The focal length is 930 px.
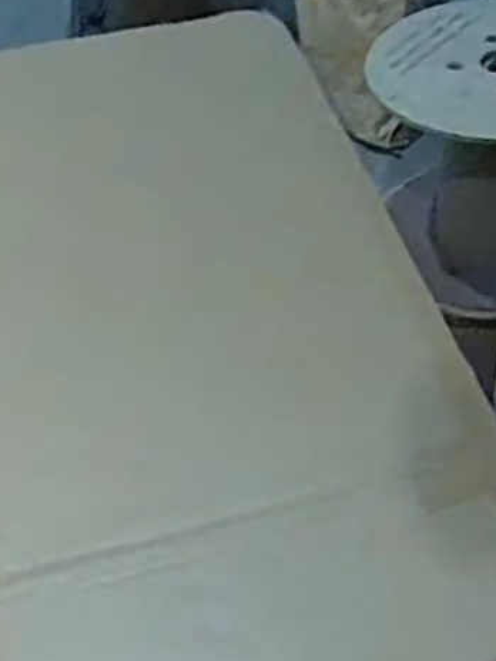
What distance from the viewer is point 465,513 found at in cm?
54.7

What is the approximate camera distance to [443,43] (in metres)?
1.233

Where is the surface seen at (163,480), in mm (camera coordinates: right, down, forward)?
(-56, 99, 607)

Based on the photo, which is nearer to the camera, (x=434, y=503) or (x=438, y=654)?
(x=438, y=654)

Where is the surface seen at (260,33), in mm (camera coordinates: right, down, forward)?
(13, -322, 1014)

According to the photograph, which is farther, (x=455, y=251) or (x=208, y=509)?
(x=455, y=251)

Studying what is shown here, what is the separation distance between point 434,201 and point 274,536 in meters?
0.901

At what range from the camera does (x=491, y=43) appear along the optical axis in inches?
48.61

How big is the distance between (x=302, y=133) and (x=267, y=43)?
0.546 ft

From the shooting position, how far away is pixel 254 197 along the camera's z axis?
125.7cm

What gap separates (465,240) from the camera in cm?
131.3

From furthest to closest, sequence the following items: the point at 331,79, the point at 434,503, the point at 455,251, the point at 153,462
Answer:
the point at 331,79 → the point at 455,251 → the point at 153,462 → the point at 434,503

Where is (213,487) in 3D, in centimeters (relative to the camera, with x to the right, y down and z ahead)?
(-2.3, 10.2, 59.6)

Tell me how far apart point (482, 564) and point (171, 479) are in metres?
0.204

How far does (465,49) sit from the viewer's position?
122.6 cm

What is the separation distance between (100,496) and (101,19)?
201.3cm

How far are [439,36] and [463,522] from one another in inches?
34.30

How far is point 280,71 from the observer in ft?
3.523

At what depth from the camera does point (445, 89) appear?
3.773 ft

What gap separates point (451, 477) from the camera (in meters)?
0.564

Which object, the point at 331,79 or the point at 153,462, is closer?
the point at 153,462

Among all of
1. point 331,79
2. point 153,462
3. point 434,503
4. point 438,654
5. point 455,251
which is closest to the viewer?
point 438,654

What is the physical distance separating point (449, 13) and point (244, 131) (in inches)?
13.78
